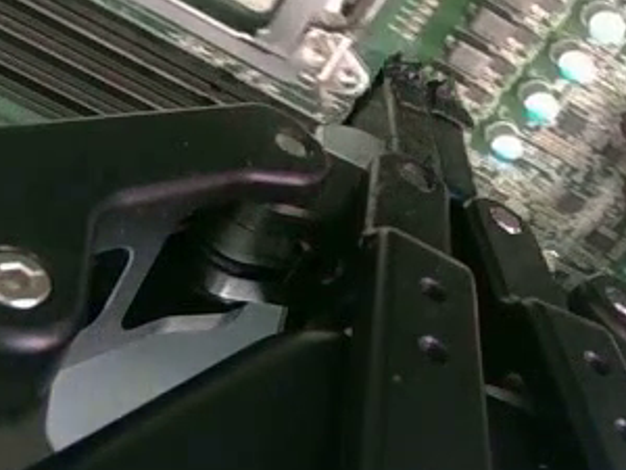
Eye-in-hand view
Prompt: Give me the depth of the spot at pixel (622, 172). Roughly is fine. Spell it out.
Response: Twenty-three centimetres

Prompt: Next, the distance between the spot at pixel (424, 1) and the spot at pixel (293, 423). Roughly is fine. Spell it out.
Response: Fifteen centimetres

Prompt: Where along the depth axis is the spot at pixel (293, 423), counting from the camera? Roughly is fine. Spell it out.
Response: Eight centimetres

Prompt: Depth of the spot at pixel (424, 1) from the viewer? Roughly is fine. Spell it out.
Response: Twenty centimetres

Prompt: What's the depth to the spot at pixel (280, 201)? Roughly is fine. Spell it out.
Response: Eleven centimetres

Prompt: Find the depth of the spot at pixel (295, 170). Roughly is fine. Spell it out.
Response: Eleven centimetres

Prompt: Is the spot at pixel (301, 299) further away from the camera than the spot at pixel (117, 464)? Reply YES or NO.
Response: YES

